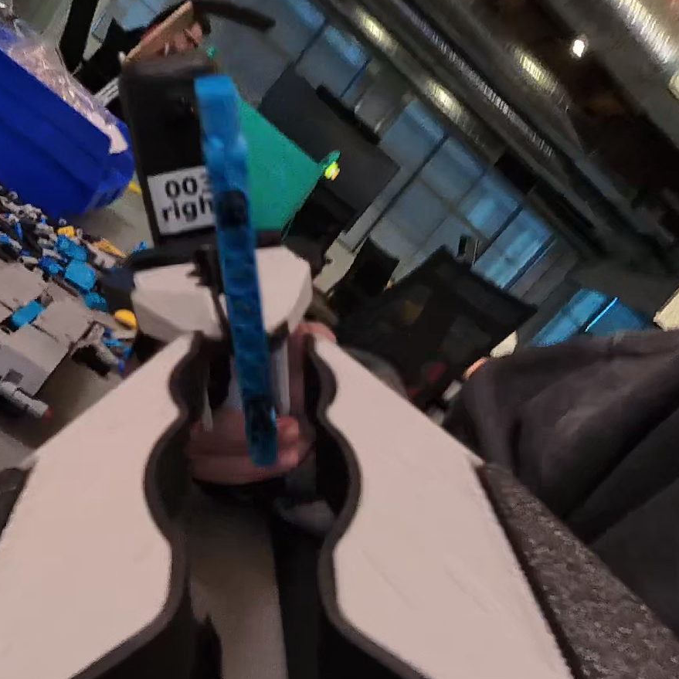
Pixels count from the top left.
> In terms of depth, which comes first from the camera: the surface at x=54, y=479 or the surface at x=182, y=195? Answer in a sentence.
The surface at x=54, y=479 is closer to the camera.
> Please report the distance between the lens and the surface at x=424, y=403. No need to be exact. Tell me briefly.
153 centimeters.
> Is the surface at x=460, y=278 farther from the camera than the surface at x=226, y=489, or is it the other way around? Answer in a sentence.
The surface at x=460, y=278 is more distant.
> Is the surface at x=224, y=157 nearer to the camera than the surface at x=479, y=498, or the other way round? Tell me briefly.
The surface at x=479, y=498, by the look of it.
